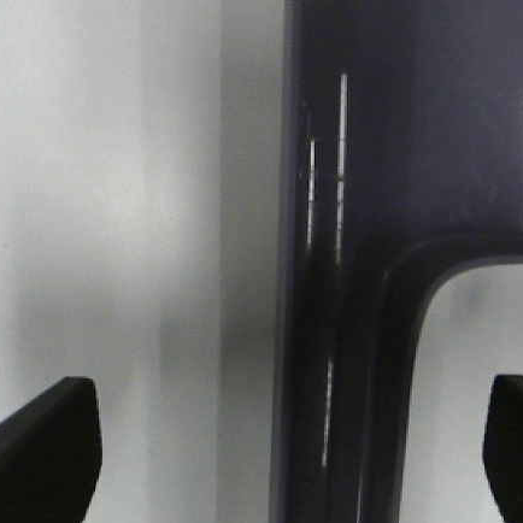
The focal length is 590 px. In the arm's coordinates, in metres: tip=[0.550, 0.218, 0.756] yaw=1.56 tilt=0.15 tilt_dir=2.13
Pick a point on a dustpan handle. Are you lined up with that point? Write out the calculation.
Dustpan handle: at (331, 399)
Where the gripper would land: (273, 344)
Error right in the picture ≈ 0.016 m
Error up in the picture ≈ -0.016 m
Picture right, in the arm's axes = (cos(yaw), sin(yaw)) = (cos(1.56), sin(1.56)) = (0.011, 1.000)
Picture up, in the arm's axes = (-sin(yaw), cos(yaw)) = (-1.000, 0.011)
Move = error right × picture right + error up × picture up = 0.016 × (0.011, 1.000) + (-0.016) × (-1.000, 0.011) = (0.016, 0.016) m
New position = tip + move = (0.550, 0.218) + (0.016, 0.016) = (0.566, 0.234) m
Length of the move = √(0.016² + 0.016²) = 0.023 m
Lined up (within 0.02 m)? 0.023 ≥ 0.02, so no
